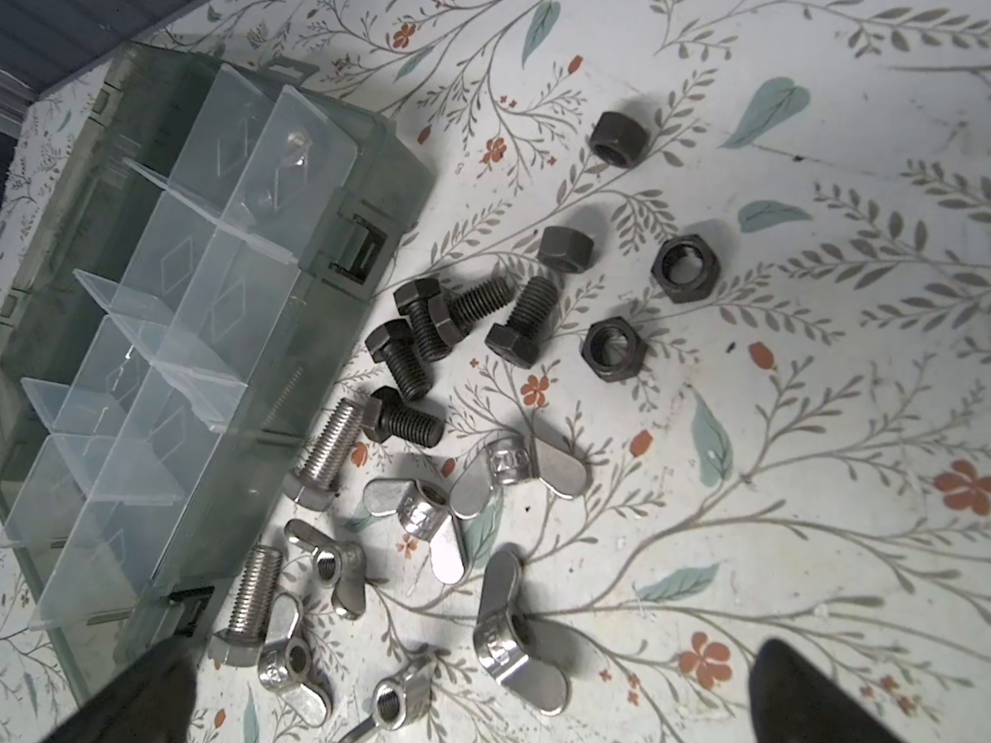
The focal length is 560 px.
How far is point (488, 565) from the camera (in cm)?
22.3
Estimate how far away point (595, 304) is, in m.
0.228
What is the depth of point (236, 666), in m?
0.262
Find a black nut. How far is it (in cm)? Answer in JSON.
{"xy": [687, 271], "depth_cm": 21.0}
